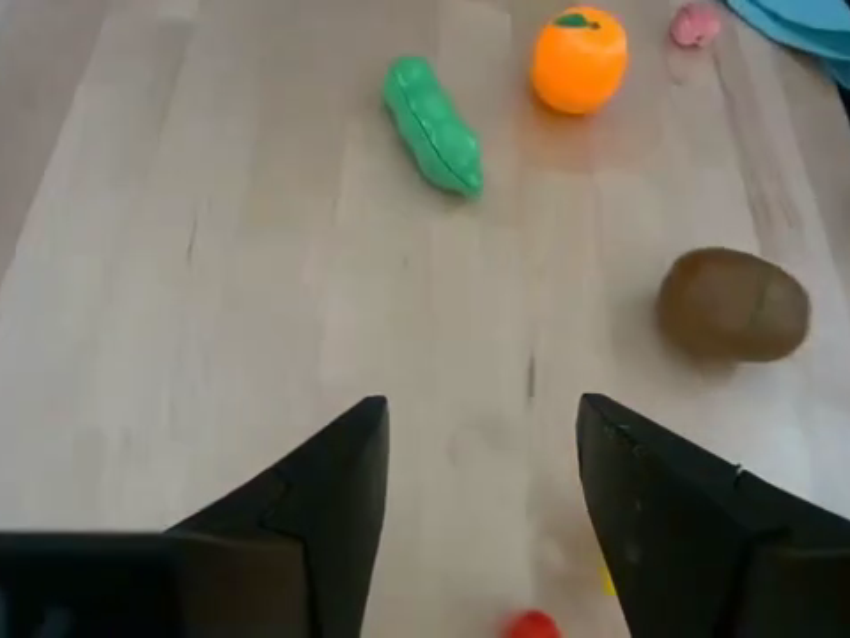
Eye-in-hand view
Query: How far is the orange ridged toy located at column 579, row 64 from the end effector fingertips?
Result: Close to 25.9 cm.
